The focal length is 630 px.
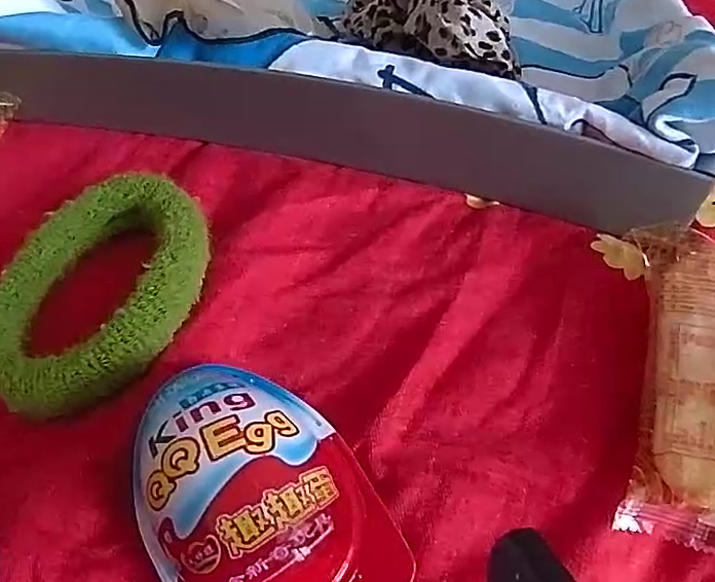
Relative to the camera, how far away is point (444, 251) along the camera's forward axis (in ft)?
0.65

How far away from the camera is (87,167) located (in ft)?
0.71

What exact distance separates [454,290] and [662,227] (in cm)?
8.0

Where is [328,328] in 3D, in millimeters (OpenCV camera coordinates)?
(-8, 11, 179)

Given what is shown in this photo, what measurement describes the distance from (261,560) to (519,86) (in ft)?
0.50

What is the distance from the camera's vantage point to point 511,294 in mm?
188

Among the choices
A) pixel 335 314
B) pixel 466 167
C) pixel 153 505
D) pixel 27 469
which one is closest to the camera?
pixel 153 505

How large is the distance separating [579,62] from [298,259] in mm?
170

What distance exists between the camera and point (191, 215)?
0.18 m

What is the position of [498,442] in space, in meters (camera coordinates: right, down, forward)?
(0.038, 0.038, 0.159)

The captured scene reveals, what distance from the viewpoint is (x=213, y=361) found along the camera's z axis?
168 millimetres

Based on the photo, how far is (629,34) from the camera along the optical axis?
0.796ft

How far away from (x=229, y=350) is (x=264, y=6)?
0.374 feet

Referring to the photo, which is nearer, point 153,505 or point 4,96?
point 153,505

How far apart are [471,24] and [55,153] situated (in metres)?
0.16

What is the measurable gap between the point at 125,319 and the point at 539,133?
0.13m

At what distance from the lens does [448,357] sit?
174 millimetres

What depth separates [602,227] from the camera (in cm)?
20.7

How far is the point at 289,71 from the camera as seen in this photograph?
0.651 ft

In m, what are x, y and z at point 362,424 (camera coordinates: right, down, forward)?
(0.002, 0.034, 0.161)

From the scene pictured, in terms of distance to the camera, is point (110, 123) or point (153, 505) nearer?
point (153, 505)

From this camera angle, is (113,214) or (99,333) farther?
(113,214)

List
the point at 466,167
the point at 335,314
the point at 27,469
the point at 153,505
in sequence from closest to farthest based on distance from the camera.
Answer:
1. the point at 153,505
2. the point at 27,469
3. the point at 335,314
4. the point at 466,167
